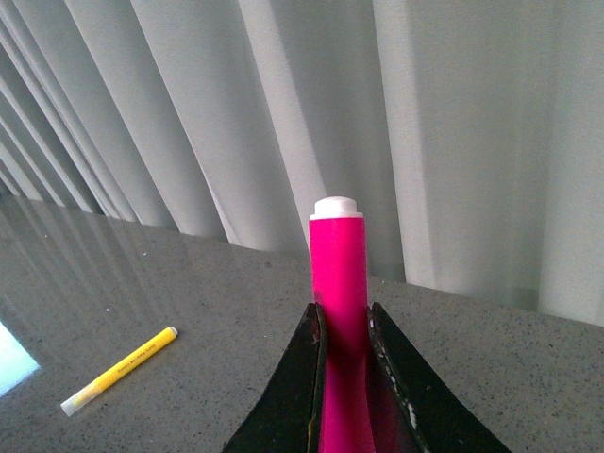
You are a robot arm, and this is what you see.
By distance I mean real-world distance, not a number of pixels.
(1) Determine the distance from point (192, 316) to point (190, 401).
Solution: approx. 13.7 cm
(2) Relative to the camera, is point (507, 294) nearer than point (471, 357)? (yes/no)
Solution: no
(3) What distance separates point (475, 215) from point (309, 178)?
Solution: approx. 18.6 cm
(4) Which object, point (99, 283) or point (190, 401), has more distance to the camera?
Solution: point (99, 283)
